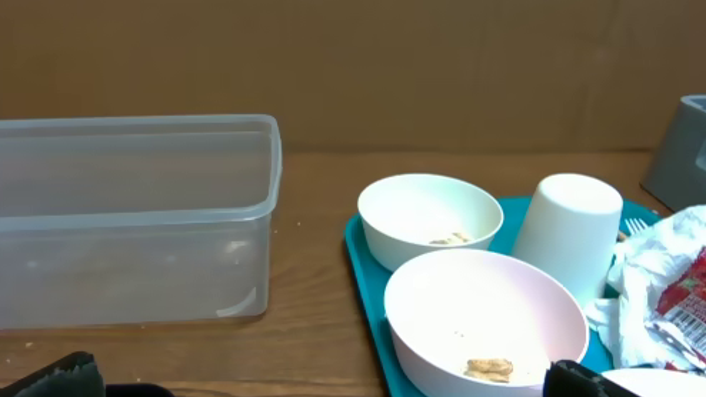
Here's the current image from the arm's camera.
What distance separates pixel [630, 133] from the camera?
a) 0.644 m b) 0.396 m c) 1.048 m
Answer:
a) 0.644 m
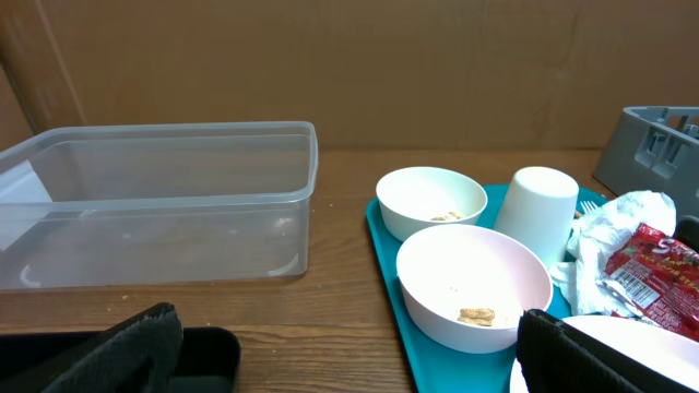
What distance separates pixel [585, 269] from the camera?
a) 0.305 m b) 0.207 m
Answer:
a) 0.305 m
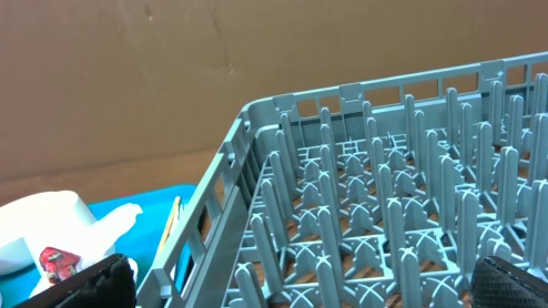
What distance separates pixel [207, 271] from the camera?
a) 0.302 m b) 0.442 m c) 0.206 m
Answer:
a) 0.302 m
